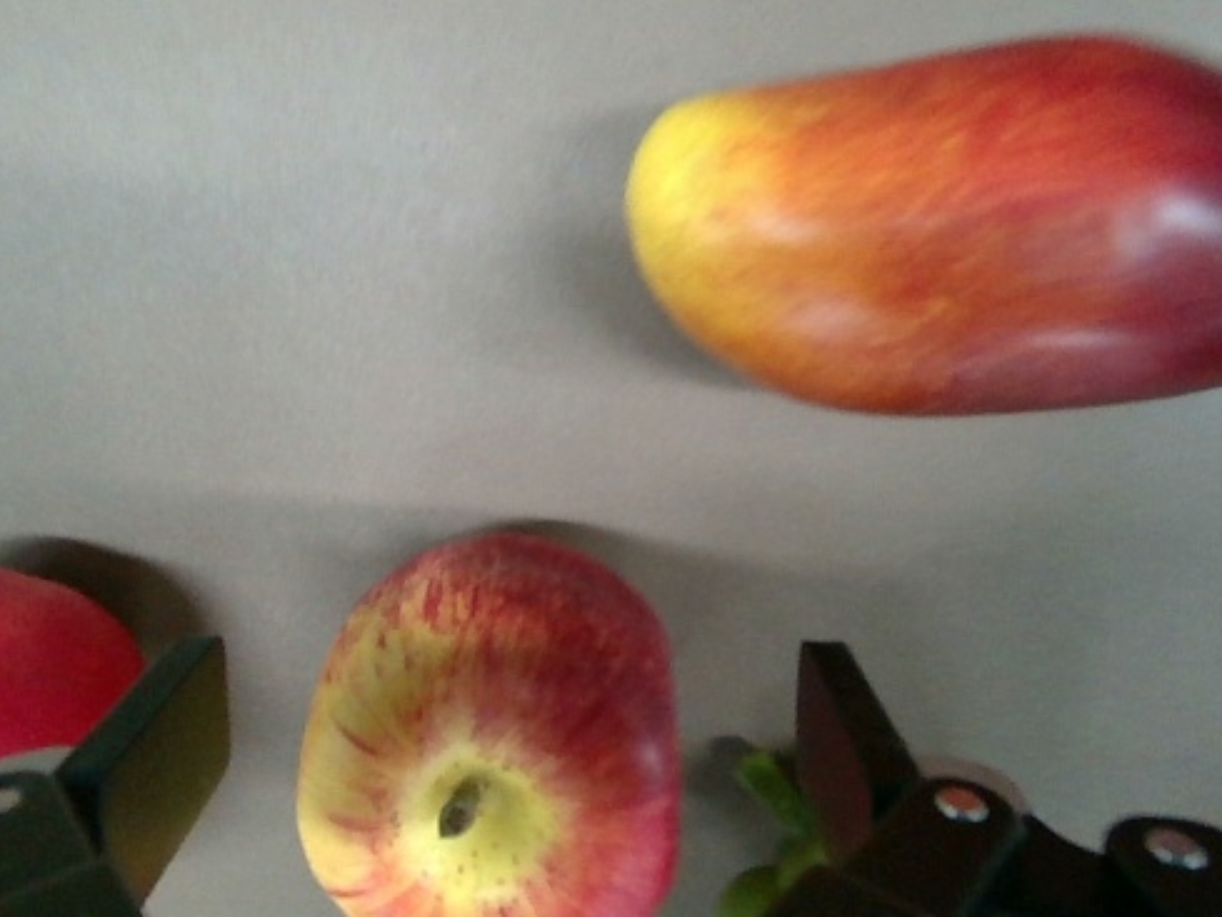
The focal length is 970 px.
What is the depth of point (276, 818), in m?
0.226
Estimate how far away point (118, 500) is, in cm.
22.1
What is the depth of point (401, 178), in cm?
20.9
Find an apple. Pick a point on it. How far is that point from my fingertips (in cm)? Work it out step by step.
Where the fingertips would meet: pixel (512, 694), depth ≈ 16.4 cm
Apple: pixel (491, 760), depth ≈ 15.5 cm
Forward = object depth - fingertip depth = 15.5 - 16.4 = -0.9 cm
Right of the fingertips ≈ -0.3 cm
Down from the fingertips ≈ 0.7 cm
Straight-line distance = √(forward² + right² + down²) = √((-0.9)² + (-0.3)² + 0.7²) = 1.2 cm
